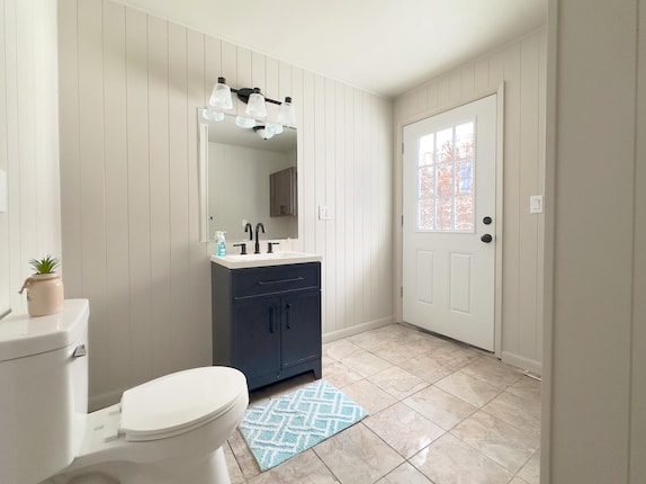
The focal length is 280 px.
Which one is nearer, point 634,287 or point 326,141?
point 634,287

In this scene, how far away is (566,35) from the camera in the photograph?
0.60 metres

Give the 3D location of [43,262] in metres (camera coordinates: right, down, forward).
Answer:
(-0.82, 0.06, 0.82)

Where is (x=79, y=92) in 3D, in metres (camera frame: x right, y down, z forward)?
(-1.34, -0.83, 1.51)

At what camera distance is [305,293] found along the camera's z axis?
185cm

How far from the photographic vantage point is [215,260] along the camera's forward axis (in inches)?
71.3

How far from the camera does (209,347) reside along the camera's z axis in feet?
6.37

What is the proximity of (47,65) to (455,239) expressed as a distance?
278 centimetres

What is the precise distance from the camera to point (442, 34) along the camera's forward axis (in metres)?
1.85

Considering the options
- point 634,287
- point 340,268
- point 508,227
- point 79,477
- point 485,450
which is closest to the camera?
point 634,287

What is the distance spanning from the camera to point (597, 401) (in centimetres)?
60

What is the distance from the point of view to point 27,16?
100 cm

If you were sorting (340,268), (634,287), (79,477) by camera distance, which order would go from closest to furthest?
(634,287) < (79,477) < (340,268)

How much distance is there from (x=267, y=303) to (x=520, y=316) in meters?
1.81

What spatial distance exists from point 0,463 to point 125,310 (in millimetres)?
1150

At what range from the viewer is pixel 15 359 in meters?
0.64

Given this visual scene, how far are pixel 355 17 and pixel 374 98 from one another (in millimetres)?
1031

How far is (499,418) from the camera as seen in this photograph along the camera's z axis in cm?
152

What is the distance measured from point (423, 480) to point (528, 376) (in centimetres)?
124

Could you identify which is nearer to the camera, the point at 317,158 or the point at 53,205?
the point at 53,205

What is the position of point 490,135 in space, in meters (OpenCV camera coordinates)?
(1.29, -0.83, 2.10)

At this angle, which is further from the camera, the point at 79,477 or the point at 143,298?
the point at 143,298

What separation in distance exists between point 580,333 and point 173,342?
2003 millimetres
